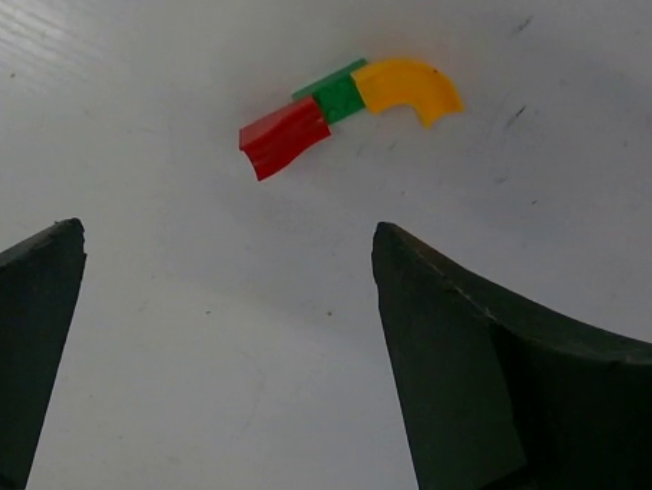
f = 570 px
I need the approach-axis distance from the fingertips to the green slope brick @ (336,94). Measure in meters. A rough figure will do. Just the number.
0.08
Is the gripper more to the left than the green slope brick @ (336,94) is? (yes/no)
Yes
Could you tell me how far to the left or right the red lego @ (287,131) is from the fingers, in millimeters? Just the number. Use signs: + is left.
-20
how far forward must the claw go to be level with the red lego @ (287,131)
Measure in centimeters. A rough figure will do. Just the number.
7
